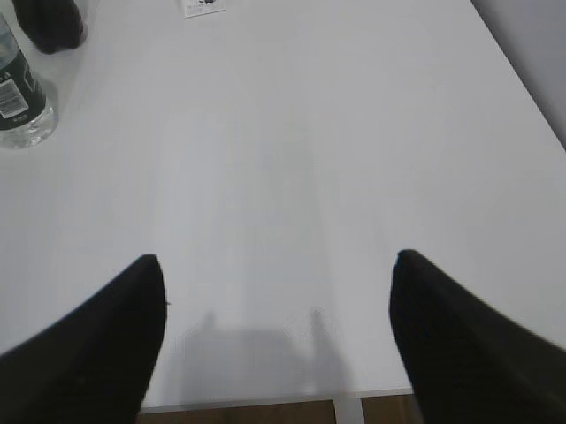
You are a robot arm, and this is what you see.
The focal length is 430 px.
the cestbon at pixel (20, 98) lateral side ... Left.
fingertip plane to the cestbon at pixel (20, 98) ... 24 centimetres.
